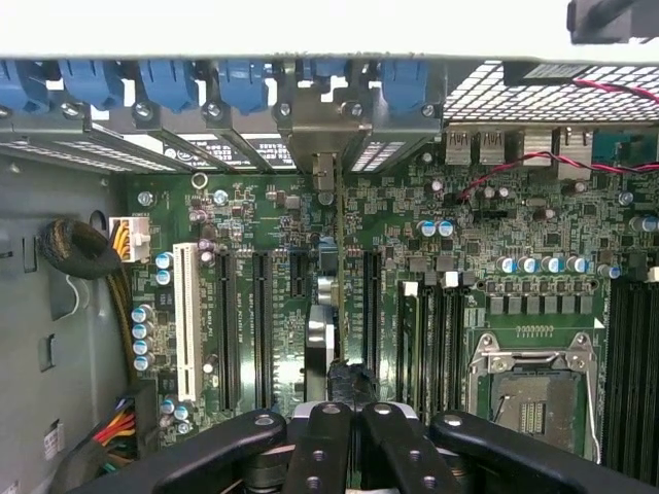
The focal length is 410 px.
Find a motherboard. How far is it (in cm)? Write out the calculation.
Pixel: (470, 298)
Edge pixels: (133, 289), (609, 306)
Size in pixels = √((609 - 133)² + (306 - 289)²) = 476 px
Actual size ≈ 27.4 cm
Depth = focal length · actual size / size in pixels = 410 · 27.4 / 476 = 23.6 cm
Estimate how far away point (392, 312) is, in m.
0.231
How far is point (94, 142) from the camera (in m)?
0.131
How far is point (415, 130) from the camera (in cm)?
11.7
